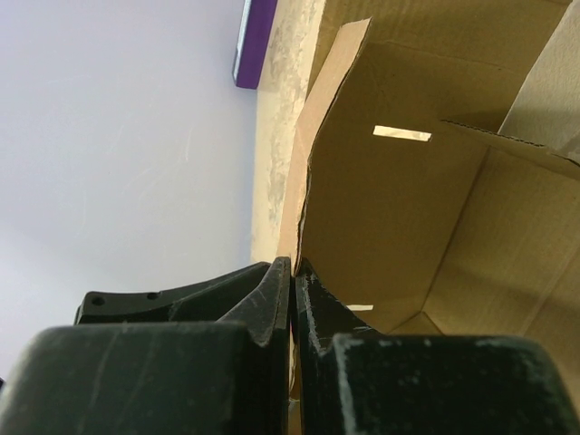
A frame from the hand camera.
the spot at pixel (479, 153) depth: 0.179 m
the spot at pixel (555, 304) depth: 0.145 m
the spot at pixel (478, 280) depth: 0.183 m
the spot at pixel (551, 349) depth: 0.146 m
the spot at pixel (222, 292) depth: 0.227 m
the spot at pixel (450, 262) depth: 0.202 m
